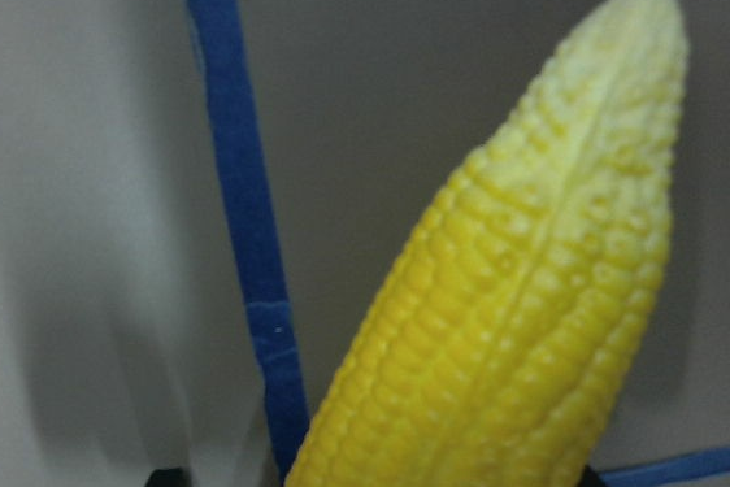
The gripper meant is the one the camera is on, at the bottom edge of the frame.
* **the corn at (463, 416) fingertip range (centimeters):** 6.9
